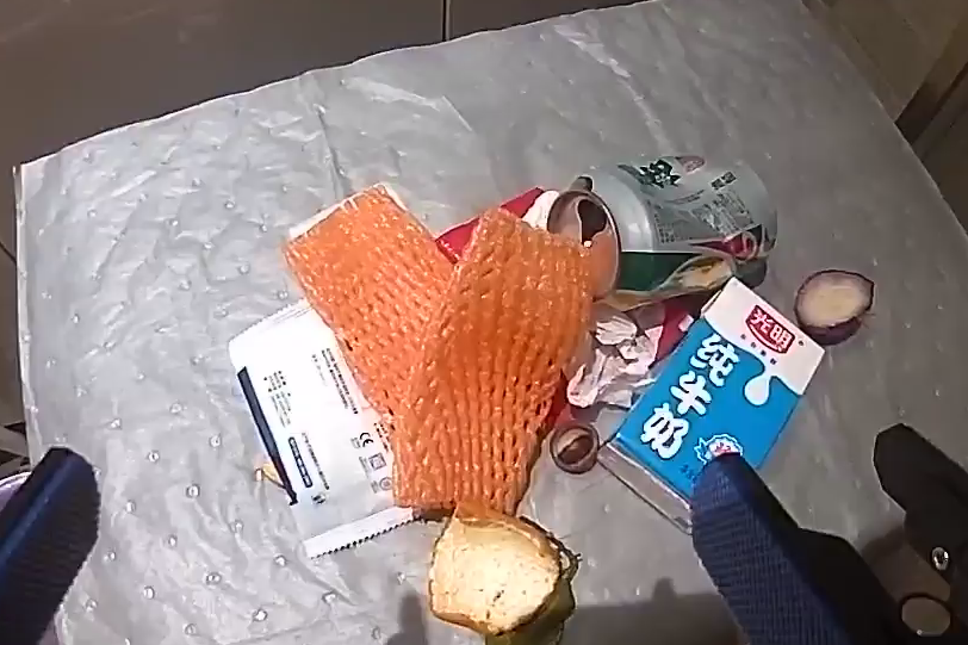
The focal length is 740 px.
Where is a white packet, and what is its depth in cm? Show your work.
Location: (301, 432)
Edge pixels: (271, 316), (361, 538)
Span in pixels = sqrt((361 - 271)**2 + (538 - 316)**2) = 240 px
Actual span ~ 11.2 cm
Depth = focal length * actual span / span in pixels = 740 * 11.2 / 240 = 34.5 cm
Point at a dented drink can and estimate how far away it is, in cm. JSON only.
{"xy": [682, 211], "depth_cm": 32.5}
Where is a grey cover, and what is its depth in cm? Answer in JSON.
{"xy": [169, 265], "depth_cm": 40.1}
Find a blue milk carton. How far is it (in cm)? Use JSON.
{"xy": [718, 396], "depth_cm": 30.9}
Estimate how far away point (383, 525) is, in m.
0.326
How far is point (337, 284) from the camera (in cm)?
32.5
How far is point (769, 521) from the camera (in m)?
0.091
